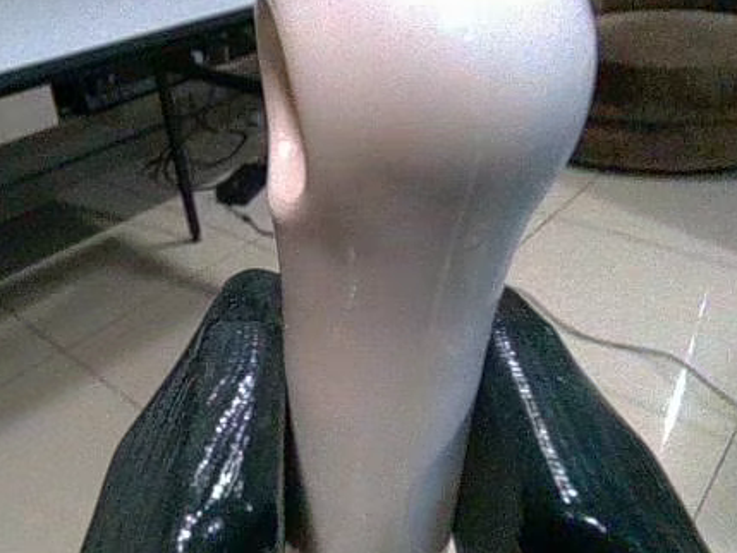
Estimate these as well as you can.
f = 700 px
distance camera pixel (296, 354)
Report lengths in centimetres. Tell me briefly.
About 6.8 centimeters.
what's the real distance pixel (292, 16) to pixel (432, 311)
Report lengths in centimetres. Tell me briefly.
Estimated: 2.8 centimeters.
Compute the norm of the vector from pixel (177, 378) to pixel (509, 81). Report lengths in centimetres. Tell me briefly.
Around 4.1 centimeters, point to point.
How far away from the viewer does pixel (509, 81) sit in centimetres? Tell me briefly.
Pixel (509, 81) sits about 5.8 centimeters away.
For this image, determine the depth of pixel (432, 311). Report lengths in centimetres. Tell me briefly.
6.2 centimeters from the camera.
I'd like to know the distance between pixel (296, 354) and pixel (395, 418). Report lengths in centimetres. Tell me briefly.
About 1.1 centimeters, straight-line.
How far does the camera sit from pixel (165, 418) in centimetres? Tell me briefly.
Looks like 6.3 centimeters.
How far from the camera would you say pixel (177, 378) is in centimetres? Tell me briefly.
It's roughly 6.7 centimeters from the lens.
